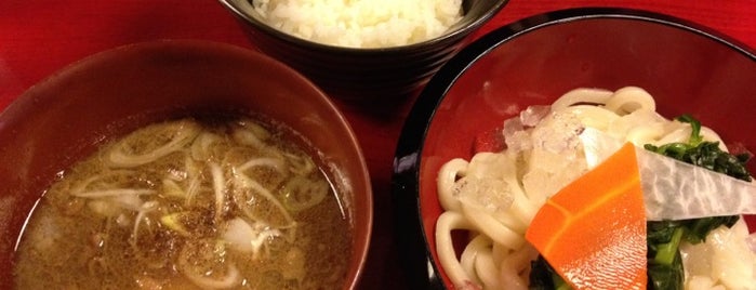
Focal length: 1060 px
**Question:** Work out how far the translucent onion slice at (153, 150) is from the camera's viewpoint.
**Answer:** 344 millimeters

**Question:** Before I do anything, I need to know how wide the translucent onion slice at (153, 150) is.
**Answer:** 11 millimeters

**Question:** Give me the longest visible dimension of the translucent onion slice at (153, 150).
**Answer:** 32 millimeters

